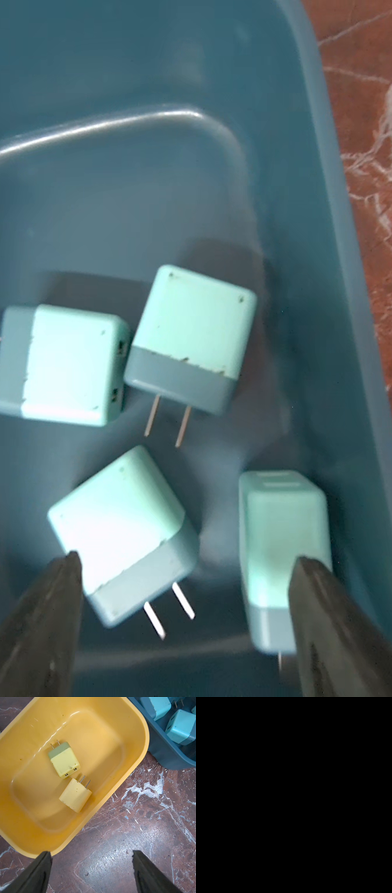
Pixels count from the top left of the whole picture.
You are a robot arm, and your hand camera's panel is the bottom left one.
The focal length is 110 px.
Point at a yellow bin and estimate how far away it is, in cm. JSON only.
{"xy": [3, 765], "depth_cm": 17.6}
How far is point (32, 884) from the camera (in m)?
0.068
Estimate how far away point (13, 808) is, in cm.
19.4
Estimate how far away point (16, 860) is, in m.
0.210
